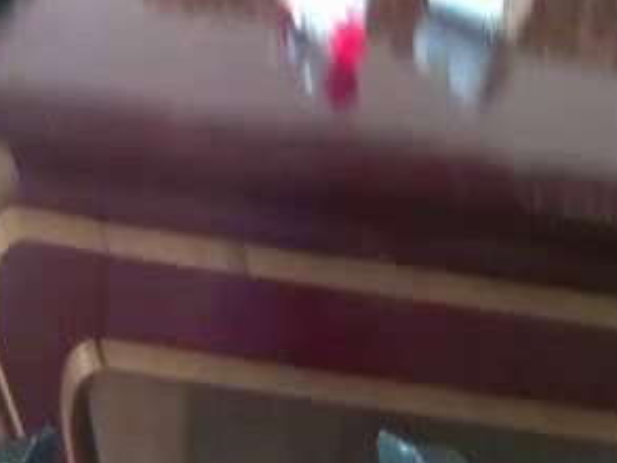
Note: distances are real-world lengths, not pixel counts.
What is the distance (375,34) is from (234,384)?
0.978ft

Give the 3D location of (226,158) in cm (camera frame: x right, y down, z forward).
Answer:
(-6.5, -4.2, 52.0)

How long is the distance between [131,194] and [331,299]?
0.626 feet

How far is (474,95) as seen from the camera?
24.46 inches

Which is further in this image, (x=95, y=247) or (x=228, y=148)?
(x=95, y=247)

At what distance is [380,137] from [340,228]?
0.07 meters

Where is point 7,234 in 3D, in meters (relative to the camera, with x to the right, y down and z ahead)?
(-0.267, 0.002, 0.570)

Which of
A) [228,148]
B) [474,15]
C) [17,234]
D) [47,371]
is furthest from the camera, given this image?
[474,15]

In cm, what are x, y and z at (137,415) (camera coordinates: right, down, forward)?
(-17.7, 14.2, 68.6)

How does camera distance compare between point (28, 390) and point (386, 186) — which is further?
point (28, 390)

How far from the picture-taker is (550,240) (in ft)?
1.94

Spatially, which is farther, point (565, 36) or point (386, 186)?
point (565, 36)

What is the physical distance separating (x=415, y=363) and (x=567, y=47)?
317 mm

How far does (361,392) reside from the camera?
2.196 feet

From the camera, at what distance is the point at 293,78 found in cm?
58.5

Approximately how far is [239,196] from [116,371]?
20.2 cm

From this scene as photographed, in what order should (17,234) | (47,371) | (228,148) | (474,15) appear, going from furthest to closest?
(474,15)
(47,371)
(17,234)
(228,148)

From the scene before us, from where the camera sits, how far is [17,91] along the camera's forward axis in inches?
19.27

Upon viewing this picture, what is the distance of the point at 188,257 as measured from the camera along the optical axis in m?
0.59

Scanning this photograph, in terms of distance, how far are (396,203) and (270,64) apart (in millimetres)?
147

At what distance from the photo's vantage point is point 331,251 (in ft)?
1.94

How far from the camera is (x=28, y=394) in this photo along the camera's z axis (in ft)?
2.09

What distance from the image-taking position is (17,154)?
0.51 metres
